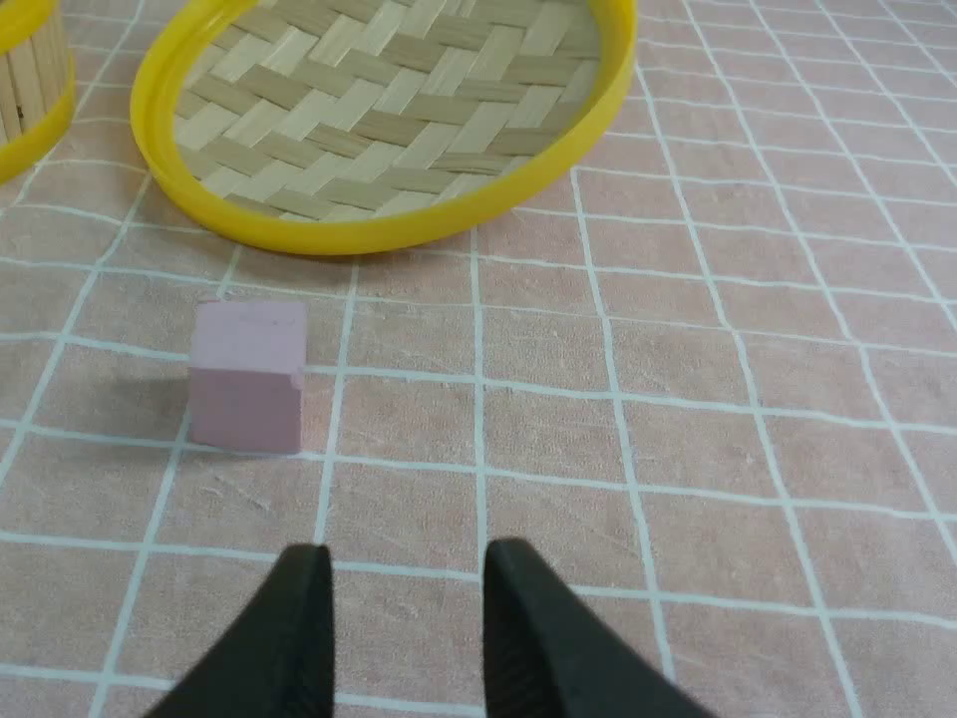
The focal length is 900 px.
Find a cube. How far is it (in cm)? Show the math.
Pixel: (251, 332)
Endpoints: (242, 451), (250, 302)
Apparent span = sqrt((250 - 242)^2 + (451 - 302)^2) = 149 px
True span: about 4.7 cm
Distance from the camera = focal length * true span / apparent span = 900 * 4.7 / 149 = 28.4 cm
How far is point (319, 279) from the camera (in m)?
0.350
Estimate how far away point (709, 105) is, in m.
0.483
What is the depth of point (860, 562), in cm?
26.7
